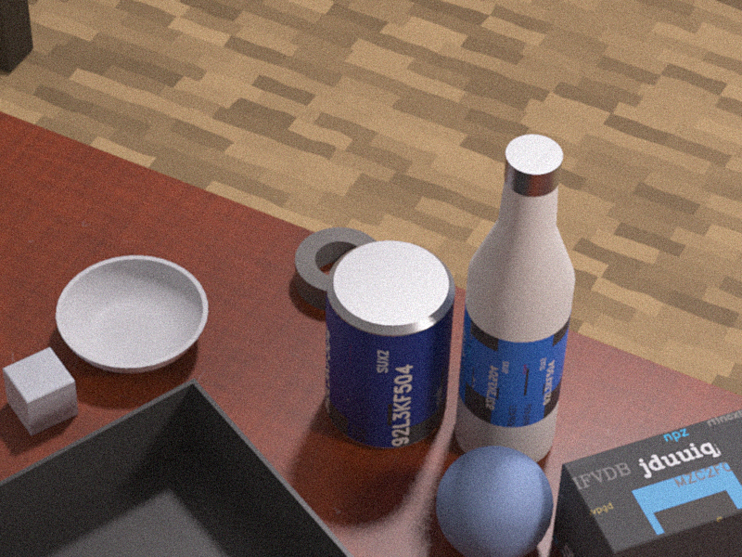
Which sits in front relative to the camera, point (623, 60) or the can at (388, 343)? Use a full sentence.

Looking at point (623, 60) and the can at (388, 343), what sits nearer the lens is the can at (388, 343).

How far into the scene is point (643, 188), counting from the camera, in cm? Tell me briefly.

The z-distance from the camera to point (643, 188) is 244 cm.

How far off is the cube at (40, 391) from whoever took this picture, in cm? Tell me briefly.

The cube at (40, 391) sits 130 cm from the camera.

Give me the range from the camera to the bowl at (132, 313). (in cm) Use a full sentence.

From the lens, the bowl at (132, 313) is about 138 cm away.

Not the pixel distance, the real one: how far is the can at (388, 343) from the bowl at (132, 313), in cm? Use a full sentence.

From the can at (388, 343) to the bowl at (132, 313) it is 21 cm.

